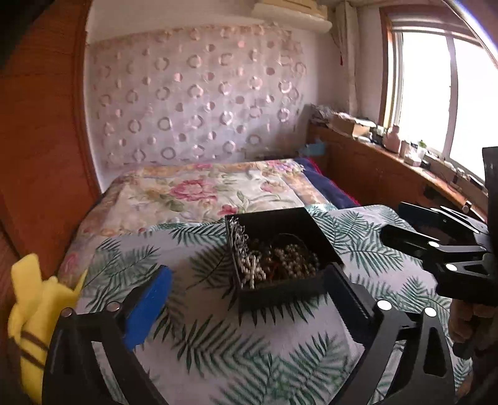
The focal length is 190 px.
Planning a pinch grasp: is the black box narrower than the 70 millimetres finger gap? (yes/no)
no
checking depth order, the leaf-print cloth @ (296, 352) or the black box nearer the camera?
the leaf-print cloth
